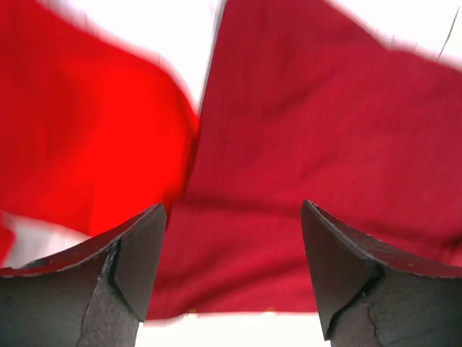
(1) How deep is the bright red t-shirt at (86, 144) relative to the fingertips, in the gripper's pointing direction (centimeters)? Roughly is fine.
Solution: 9 cm.
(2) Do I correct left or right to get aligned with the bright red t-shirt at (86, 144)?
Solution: Left.
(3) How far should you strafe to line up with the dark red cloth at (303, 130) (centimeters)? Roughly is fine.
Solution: 7 cm right.
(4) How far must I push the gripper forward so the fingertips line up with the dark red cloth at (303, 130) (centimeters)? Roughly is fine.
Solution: 13 cm.
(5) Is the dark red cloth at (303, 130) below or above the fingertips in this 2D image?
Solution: Above.
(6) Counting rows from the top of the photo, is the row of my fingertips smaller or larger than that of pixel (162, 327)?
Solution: Smaller.
